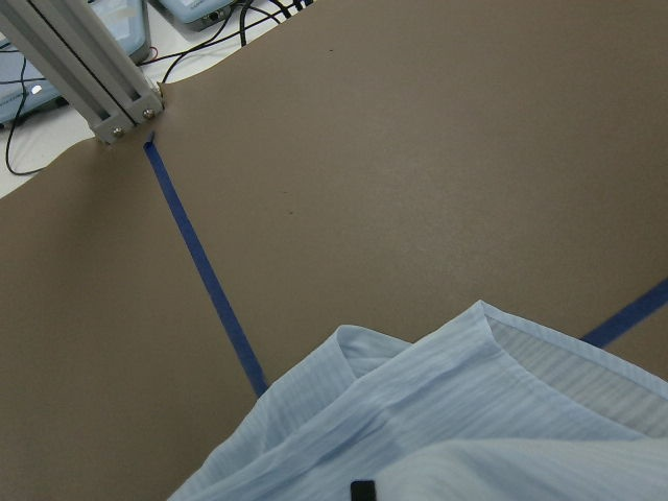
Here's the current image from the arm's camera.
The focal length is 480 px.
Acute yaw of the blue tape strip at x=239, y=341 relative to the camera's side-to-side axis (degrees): 61
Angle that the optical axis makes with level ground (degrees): 55
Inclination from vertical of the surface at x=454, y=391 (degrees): 87
